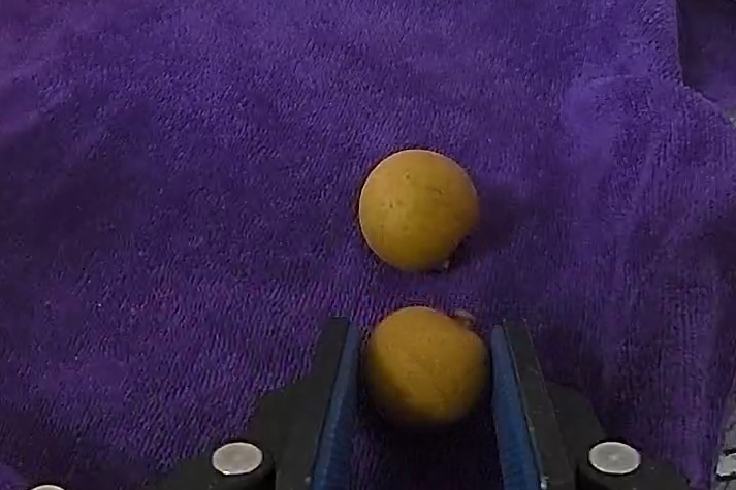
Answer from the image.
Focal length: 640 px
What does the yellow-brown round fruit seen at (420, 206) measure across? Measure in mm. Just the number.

25

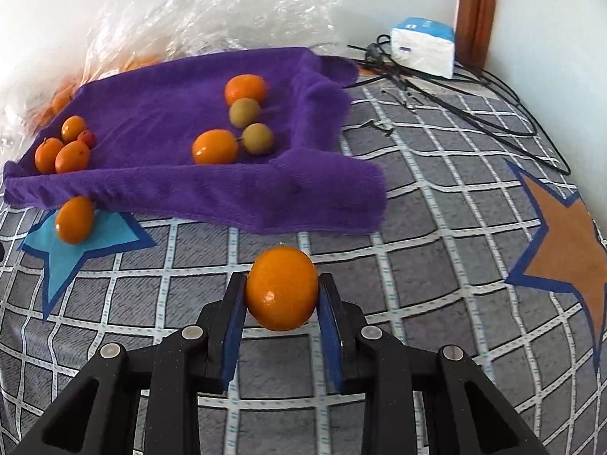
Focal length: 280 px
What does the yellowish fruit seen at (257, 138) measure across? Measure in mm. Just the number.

23

